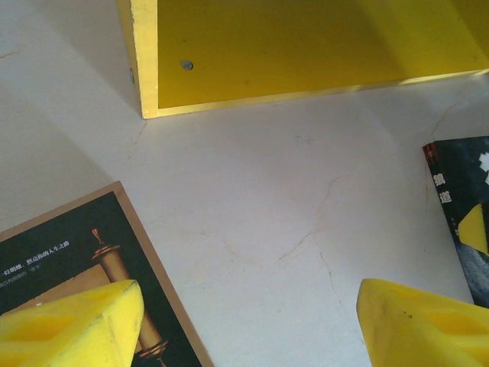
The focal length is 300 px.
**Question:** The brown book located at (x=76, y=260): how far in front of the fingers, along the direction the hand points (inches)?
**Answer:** 2.9 in

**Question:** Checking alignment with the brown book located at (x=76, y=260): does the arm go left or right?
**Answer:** left

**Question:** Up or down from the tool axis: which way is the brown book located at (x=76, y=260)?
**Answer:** down

